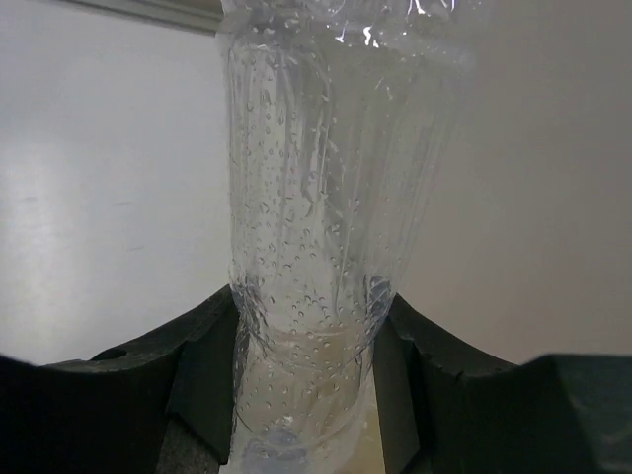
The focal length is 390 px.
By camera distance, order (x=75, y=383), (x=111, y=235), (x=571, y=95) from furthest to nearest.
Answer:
(x=111, y=235), (x=571, y=95), (x=75, y=383)

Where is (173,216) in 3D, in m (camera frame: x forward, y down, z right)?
(0.559, -0.025, -0.219)

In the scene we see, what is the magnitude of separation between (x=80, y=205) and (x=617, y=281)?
0.638 meters

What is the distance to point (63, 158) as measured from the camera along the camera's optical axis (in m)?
0.497

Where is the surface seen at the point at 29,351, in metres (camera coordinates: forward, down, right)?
(0.423, 0.129, -0.327)

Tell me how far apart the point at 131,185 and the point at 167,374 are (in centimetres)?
53.7

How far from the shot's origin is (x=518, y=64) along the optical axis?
1.459 ft

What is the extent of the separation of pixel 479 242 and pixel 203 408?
50.1cm

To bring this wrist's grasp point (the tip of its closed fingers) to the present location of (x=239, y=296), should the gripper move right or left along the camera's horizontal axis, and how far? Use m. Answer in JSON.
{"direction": "left", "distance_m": 0.021}

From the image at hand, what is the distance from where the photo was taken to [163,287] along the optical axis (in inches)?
20.63

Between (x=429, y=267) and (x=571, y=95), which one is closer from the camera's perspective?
(x=571, y=95)

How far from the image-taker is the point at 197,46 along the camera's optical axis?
2.189 feet

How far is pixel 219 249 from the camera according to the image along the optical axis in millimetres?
587

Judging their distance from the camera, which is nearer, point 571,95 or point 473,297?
point 571,95

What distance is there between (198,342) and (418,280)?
0.565 m

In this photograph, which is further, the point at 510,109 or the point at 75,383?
the point at 510,109

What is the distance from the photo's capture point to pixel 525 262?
482 millimetres

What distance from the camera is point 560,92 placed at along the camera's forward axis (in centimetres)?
42.0

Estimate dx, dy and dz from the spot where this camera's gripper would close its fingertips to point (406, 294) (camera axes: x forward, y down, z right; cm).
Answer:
(49.5, 8.2, 14.1)

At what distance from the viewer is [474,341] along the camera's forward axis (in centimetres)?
55.4

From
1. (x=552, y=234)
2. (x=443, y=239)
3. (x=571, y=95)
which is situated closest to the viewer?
(x=571, y=95)

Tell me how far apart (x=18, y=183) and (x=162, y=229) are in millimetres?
172

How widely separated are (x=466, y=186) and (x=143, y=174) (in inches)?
17.92

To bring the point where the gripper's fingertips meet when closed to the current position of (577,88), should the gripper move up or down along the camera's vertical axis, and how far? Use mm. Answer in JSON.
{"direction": "up", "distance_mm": 173}

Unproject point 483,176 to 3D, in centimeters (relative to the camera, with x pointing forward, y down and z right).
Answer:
(51.2, -7.7, 21.0)

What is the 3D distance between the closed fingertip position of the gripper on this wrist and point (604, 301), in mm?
417

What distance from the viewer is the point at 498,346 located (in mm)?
526
